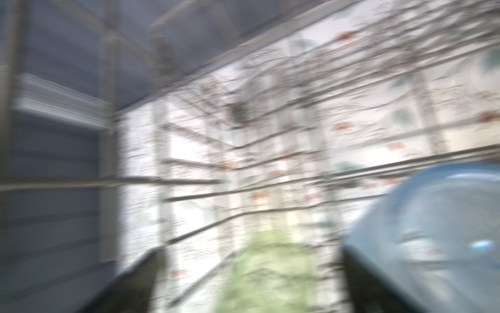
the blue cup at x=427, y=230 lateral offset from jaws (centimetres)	6.8 to the right
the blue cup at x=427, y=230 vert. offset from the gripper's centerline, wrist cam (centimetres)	3.4 up
